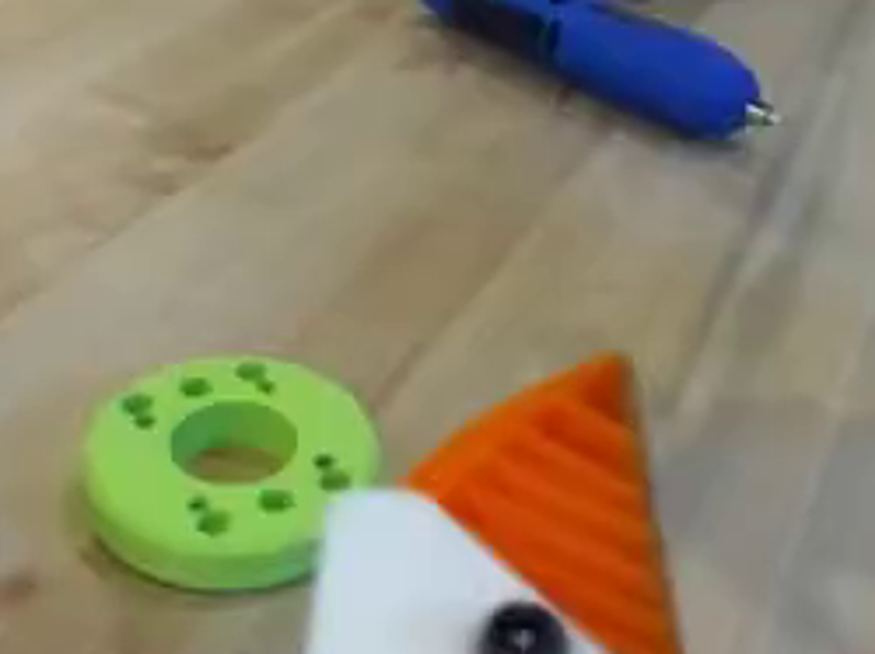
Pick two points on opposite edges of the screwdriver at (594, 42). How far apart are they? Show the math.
Physical size ≈ 4.7 cm
Opposite edges: (576, 88), (611, 1)
Size in the image = √((611 − 576)² + (88 − 1)²) = 94 px
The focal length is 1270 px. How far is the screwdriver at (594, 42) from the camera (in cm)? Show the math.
Depth = focal length × physical size / size in the image = 1270 × 4.7 / 94 = 63.5 cm
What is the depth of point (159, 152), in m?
0.560
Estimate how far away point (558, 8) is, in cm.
65.0
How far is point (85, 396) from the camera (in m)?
0.424
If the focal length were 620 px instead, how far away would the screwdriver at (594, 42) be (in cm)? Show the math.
Depth = focal length × physical size / size in the image = 620 × 4.7 / 94 = 31.0 cm
